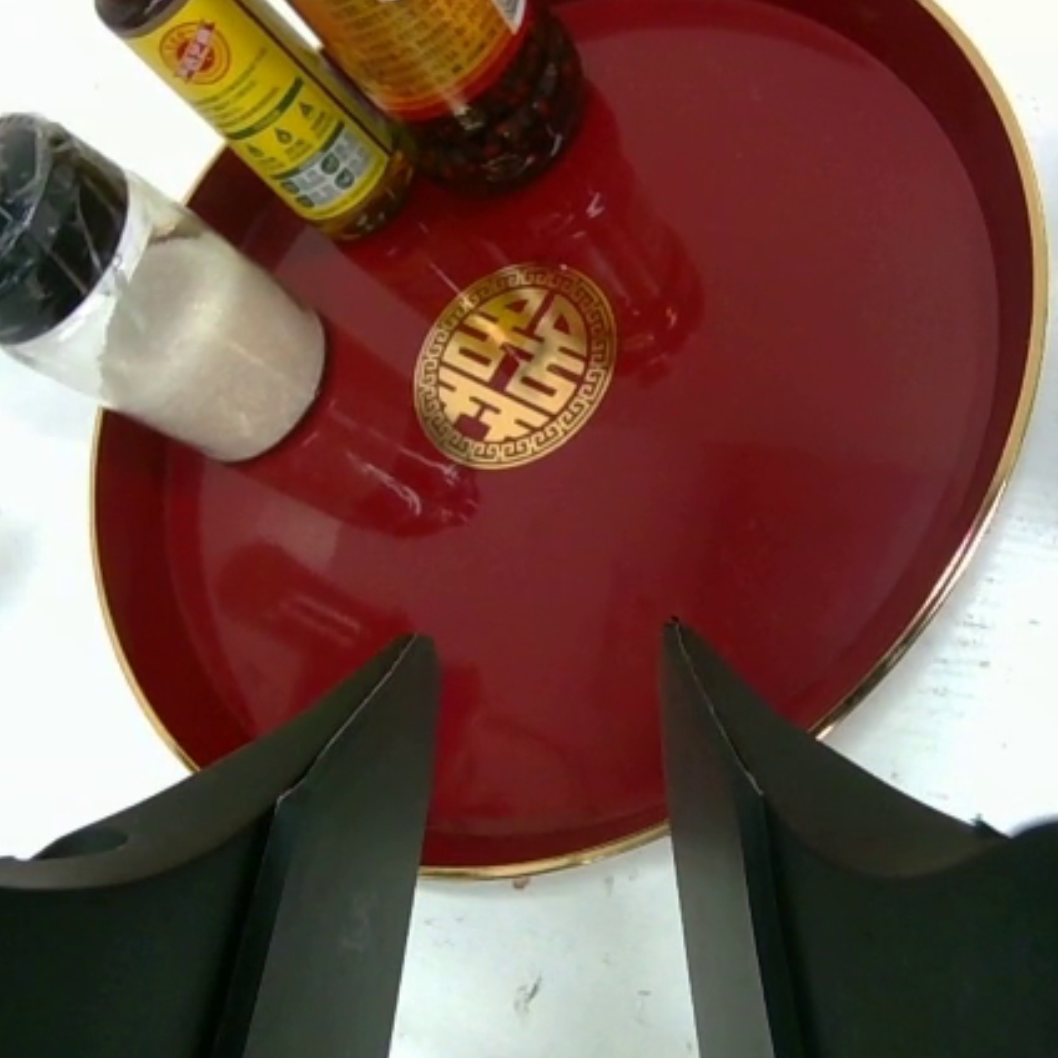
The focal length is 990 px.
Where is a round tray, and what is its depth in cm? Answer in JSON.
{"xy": [704, 380], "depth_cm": 27.5}
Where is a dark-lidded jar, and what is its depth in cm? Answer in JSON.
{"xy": [420, 11], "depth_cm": 26.0}
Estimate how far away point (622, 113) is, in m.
0.32
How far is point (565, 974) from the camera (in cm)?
24.5
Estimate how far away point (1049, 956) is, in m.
0.03
